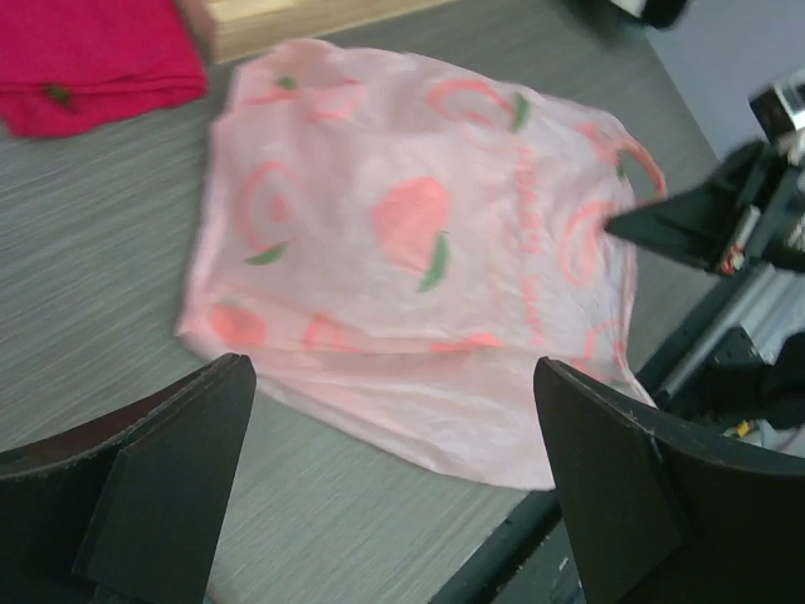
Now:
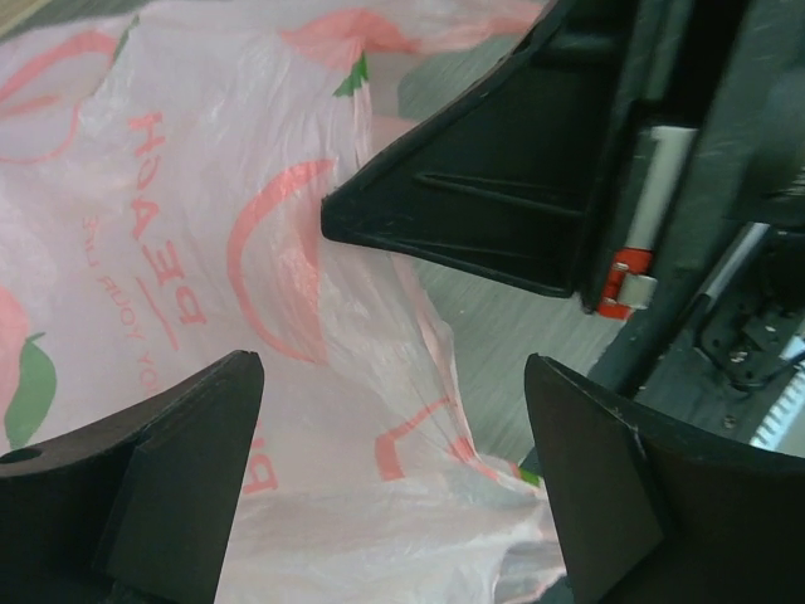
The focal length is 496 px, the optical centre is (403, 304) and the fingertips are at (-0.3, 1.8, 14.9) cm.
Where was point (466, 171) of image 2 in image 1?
[673, 217]
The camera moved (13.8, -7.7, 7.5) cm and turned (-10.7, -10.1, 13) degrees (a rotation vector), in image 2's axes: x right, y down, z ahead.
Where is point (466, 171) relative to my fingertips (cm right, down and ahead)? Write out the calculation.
In image 1: (673, 217)
Lens distortion: small
Without the rotation = (673, 217) rotated by (10.7, 10.1, -13) degrees = (779, 16)
Parallax in x = 779 - 466 = 313 px
Pixels from centre = 779 - 403 = 376 px
Depth = (focal length * move right - pixels from centre * move ahead) / parallax = (496 * 13.8 - 376 * 7.5) / 313 = (6844.8 - 2820) / 313 = 4024.8 / 313 = 12.9 cm
Right of the camera = (x - centre x) * depth / focal length = (466 - 403) * 12.9 / 496 = 1.6 cm
Down from the camera = (y - centre y) * depth / focal length = (171 - 304) * 12.9 / 496 = -3.5 cm
Offset = (right, down, depth) - fingertips = (1.6, -3.5, 12.9) - (-0.3, 1.8, 14.9) = (1.9, -5.3, -2.0) cm
Between the fingers? no
